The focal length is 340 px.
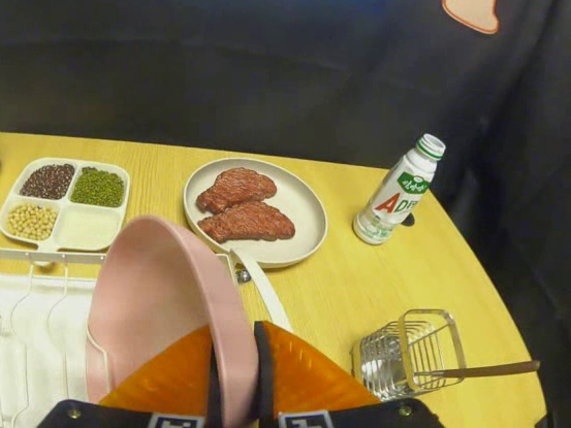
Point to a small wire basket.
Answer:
[408, 355]

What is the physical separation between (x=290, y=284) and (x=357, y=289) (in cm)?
9.6

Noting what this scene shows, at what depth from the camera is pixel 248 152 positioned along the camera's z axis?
628mm

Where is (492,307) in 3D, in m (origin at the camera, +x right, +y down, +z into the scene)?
(0.360, 0.189, 0.484)

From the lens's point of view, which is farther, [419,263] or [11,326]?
[419,263]

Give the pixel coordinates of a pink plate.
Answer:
(150,293)

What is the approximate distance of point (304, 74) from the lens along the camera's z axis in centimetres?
53.0

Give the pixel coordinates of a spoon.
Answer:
(496, 370)

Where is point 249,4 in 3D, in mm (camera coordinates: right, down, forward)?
(-43, -356, 410)

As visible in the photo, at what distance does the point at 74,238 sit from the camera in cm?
33.3

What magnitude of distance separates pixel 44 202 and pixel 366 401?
0.424 m

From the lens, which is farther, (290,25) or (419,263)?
(419,263)

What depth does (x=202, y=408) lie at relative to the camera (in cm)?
7.8

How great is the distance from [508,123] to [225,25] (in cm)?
74.5

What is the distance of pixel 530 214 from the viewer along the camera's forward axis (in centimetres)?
69.4

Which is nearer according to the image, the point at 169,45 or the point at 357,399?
the point at 357,399

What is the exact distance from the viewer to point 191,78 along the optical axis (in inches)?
19.00

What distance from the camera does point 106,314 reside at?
224 millimetres

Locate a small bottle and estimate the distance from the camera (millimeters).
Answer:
[400, 190], 442 millimeters

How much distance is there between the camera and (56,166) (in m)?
0.403

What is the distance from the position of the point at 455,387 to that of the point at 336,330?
0.202 m

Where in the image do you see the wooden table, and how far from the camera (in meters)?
[398, 283], 0.471 meters
